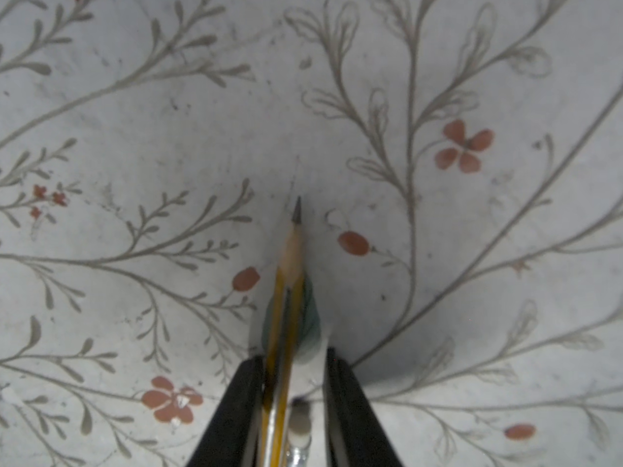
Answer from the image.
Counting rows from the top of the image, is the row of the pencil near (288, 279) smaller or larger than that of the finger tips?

The row number is smaller for the pencil near (288, 279).

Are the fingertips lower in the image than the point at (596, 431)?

No.

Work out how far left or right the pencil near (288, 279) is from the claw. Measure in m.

Close to 0.003 m to the left.

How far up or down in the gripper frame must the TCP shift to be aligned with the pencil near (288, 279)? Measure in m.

Nudge it 0.028 m up.

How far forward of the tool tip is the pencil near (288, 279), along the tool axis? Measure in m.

Estimated 0.006 m.

